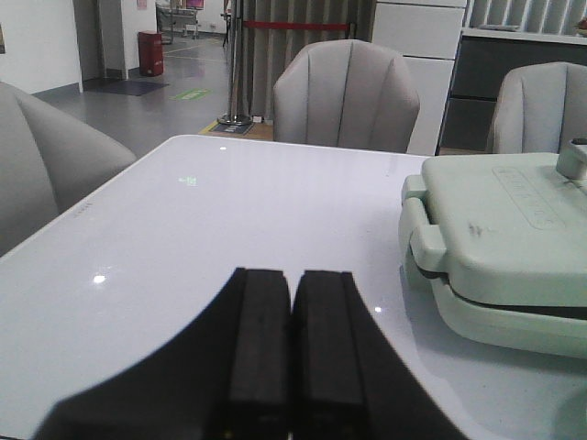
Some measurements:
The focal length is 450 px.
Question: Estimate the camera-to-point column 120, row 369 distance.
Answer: 34.0 cm

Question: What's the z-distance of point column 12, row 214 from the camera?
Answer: 60.6 cm

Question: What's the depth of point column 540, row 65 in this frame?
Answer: 129.5 cm

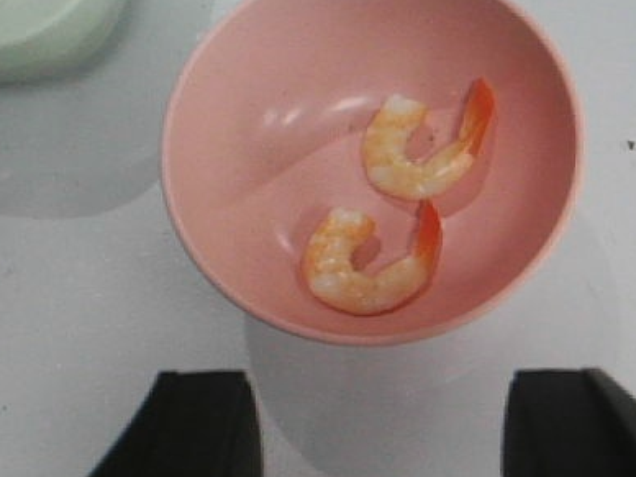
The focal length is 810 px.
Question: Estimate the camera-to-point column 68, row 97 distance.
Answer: 34.3 cm

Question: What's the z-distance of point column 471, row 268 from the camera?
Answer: 27.8 cm

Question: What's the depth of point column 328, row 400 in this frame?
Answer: 29.3 cm

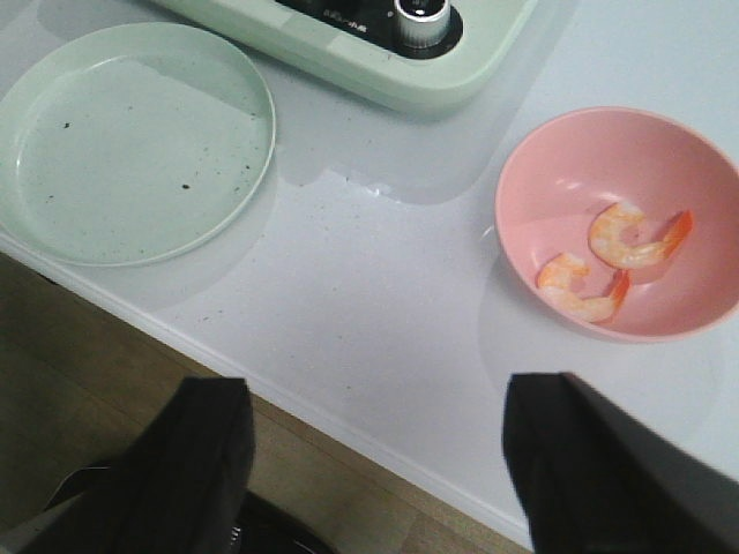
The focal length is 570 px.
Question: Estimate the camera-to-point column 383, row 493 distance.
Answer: 103.7 cm

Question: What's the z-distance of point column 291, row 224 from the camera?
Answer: 36.1 cm

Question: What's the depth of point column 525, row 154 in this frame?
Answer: 31.4 cm

